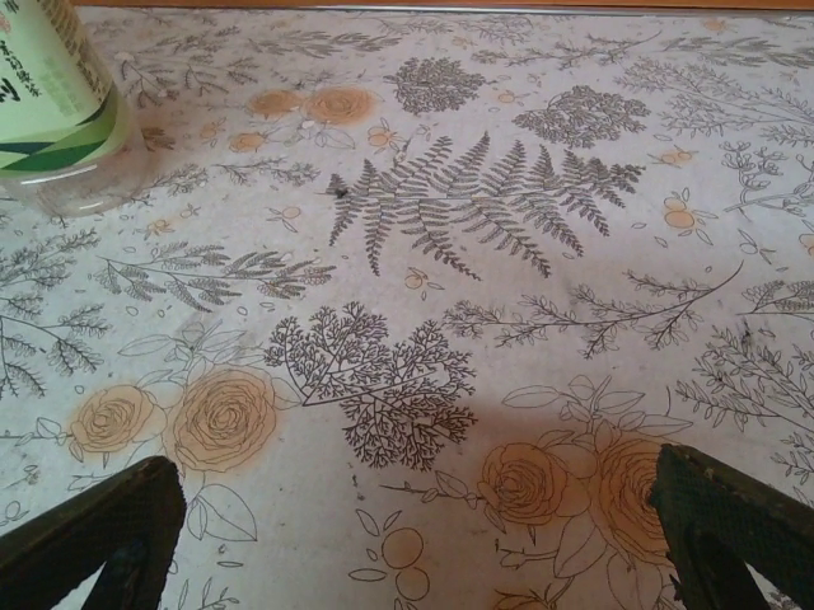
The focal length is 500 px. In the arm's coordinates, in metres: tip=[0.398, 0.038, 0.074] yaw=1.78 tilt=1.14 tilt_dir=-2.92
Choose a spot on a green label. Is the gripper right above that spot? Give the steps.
Green label: at (64, 108)
Going straight down, the gripper lands at: (426, 552)
Gap right in the image ≈ -0.142 m
Gap up in the image ≈ 0.155 m
Image right, in the arm's axes = (cos(yaw), sin(yaw)) = (cos(1.78), sin(1.78)) = (-0.208, 0.978)
Image up, in the arm's axes = (-sin(yaw), cos(yaw)) = (-0.978, -0.208)
Move = gap right × image right + gap up × image up = -0.142 × (-0.208, 0.978) + 0.155 × (-0.978, -0.208) = (-0.122, -0.171) m
Target = tip + move = (0.398, 0.038) + (-0.122, -0.171) = (0.276, -0.133) m
Distance to move = √((-0.122)² + (-0.171)²) = 0.210 m
Lined up (within 0.02 m)? 0.210 ≥ 0.02, so no
